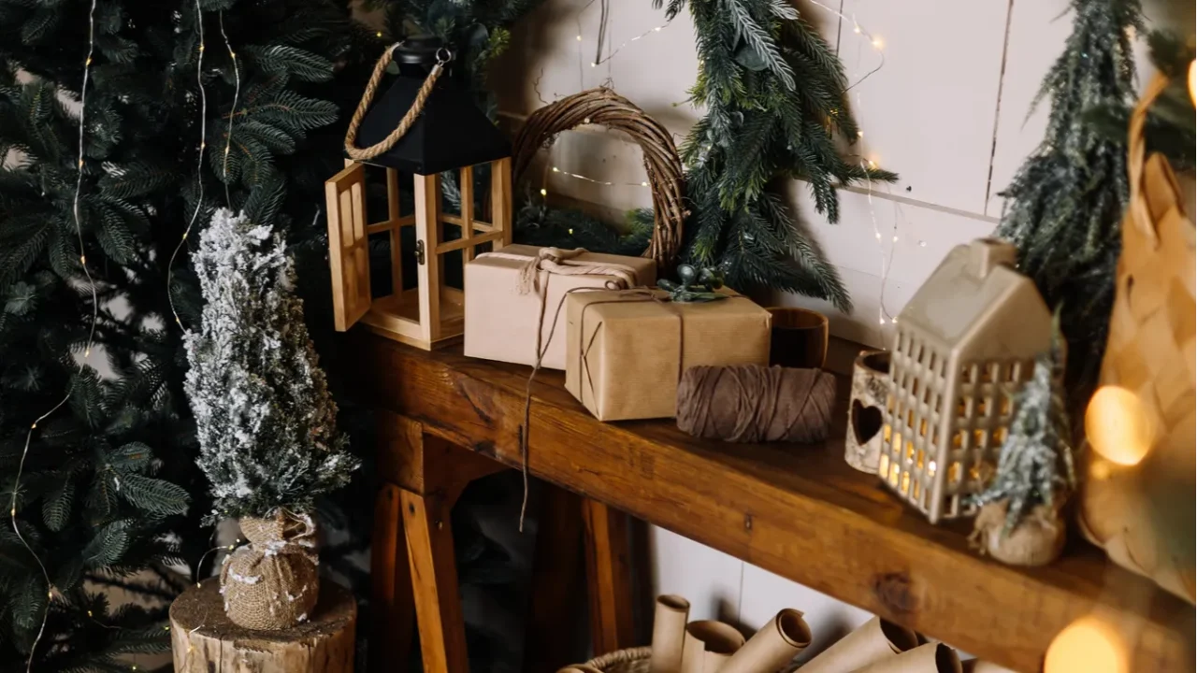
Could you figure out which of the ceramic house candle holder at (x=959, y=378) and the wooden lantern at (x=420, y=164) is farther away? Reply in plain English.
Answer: The wooden lantern sits farther back.
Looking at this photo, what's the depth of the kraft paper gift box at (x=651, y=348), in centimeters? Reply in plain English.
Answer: 174 cm or so.
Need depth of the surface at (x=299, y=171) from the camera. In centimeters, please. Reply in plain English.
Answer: The surface at (x=299, y=171) sits about 206 cm away.
